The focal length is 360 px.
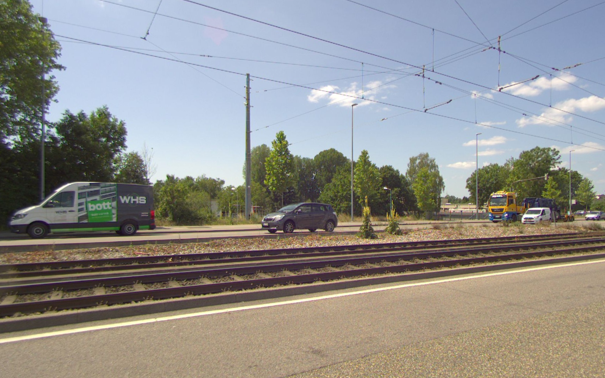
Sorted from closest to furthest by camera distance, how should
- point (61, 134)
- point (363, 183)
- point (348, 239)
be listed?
point (348, 239)
point (61, 134)
point (363, 183)

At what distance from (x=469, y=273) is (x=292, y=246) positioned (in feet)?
21.2

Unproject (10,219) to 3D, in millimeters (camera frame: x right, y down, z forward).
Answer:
(-16905, 1682, 20964)

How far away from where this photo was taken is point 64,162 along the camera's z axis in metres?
23.0

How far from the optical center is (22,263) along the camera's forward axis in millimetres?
8766

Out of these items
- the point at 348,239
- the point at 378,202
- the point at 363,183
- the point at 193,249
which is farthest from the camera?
the point at 378,202

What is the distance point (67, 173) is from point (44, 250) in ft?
49.3

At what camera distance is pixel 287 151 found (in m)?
34.4

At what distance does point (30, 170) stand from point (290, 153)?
19.5m

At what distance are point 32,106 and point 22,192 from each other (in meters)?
6.30

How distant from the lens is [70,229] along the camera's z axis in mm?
16455

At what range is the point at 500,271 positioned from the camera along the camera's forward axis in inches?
301

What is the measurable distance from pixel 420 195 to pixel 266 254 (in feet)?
135

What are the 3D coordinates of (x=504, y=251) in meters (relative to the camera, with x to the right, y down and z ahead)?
(7.21, 2.15, 12.90)

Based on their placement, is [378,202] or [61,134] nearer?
[61,134]

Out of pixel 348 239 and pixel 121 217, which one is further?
pixel 121 217

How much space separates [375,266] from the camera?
343 inches

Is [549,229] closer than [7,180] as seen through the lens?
No

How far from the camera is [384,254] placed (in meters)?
10.8

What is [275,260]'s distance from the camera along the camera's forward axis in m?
9.62

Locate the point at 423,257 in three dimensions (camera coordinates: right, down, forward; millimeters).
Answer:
(3782, 2046, 11293)

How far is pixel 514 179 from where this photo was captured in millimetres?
60783

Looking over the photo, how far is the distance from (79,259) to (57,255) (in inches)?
42.2
